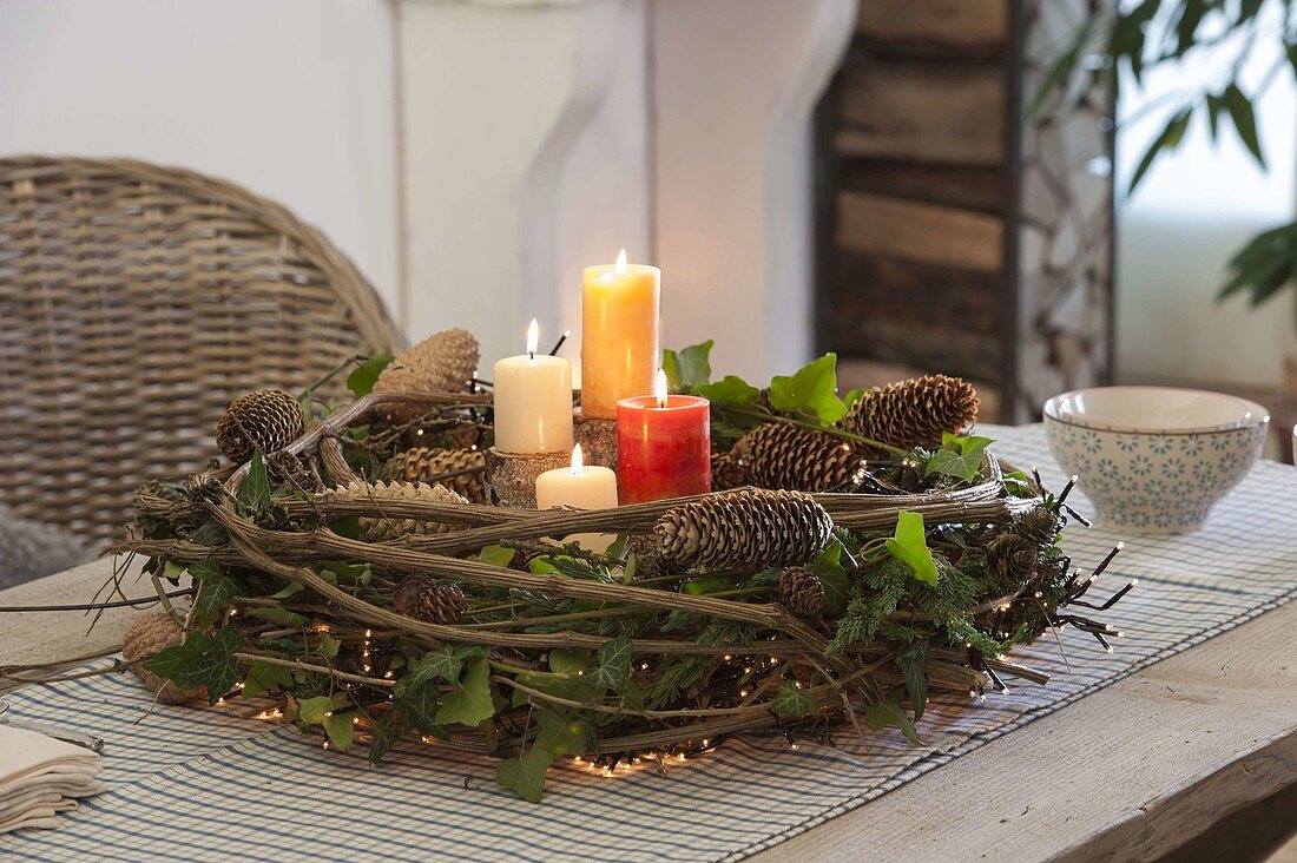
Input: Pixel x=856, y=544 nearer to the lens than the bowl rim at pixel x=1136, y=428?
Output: Yes
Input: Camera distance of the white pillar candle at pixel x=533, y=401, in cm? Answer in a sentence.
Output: The camera is separated from the white pillar candle at pixel x=533, y=401 by 149.2 cm.
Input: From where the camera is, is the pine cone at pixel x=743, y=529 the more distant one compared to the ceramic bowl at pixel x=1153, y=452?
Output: No
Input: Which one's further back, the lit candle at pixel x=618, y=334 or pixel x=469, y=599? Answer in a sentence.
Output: Looking at the lit candle at pixel x=618, y=334 and pixel x=469, y=599, the one further back is the lit candle at pixel x=618, y=334.
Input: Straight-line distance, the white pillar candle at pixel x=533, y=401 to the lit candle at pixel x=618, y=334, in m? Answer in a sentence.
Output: From the white pillar candle at pixel x=533, y=401 to the lit candle at pixel x=618, y=334 it is 0.075 m.
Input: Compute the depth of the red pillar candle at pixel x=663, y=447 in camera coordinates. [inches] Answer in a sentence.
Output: The red pillar candle at pixel x=663, y=447 has a depth from the camera of 56.4 in.
